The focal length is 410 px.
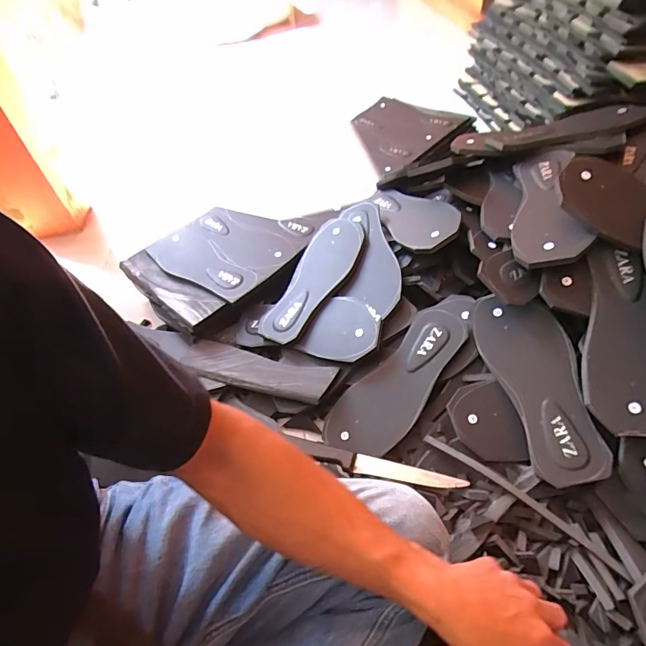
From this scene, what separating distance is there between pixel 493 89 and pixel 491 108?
5.4cm

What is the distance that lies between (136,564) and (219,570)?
80mm

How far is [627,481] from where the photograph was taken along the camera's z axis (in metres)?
0.460

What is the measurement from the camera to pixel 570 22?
0.832 m

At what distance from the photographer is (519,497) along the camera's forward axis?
1.534 feet

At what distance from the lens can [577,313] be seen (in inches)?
19.86

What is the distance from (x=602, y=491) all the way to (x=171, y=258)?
2.416ft

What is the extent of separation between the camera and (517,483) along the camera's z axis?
1.571 ft

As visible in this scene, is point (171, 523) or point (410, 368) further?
point (410, 368)

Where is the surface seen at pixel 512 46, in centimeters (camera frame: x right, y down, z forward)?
(46.9, -68.5, 101.7)

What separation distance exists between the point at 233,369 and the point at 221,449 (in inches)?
12.75

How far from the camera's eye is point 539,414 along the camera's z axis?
0.496m

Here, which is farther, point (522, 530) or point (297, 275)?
point (297, 275)

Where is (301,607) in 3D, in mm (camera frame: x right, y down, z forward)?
(-19, 257, 370)

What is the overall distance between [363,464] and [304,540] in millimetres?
216

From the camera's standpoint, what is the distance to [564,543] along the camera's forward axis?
0.454m

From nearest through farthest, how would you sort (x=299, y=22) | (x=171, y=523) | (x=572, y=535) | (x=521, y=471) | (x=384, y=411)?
(x=171, y=523)
(x=572, y=535)
(x=521, y=471)
(x=384, y=411)
(x=299, y=22)

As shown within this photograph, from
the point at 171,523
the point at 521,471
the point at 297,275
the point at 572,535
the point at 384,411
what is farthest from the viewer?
the point at 297,275

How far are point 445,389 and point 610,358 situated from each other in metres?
0.196

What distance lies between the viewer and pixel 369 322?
596 mm

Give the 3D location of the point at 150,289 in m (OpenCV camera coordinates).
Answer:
(-0.310, -0.060, 0.736)

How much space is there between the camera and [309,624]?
37.1cm

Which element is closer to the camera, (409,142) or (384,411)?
(384,411)
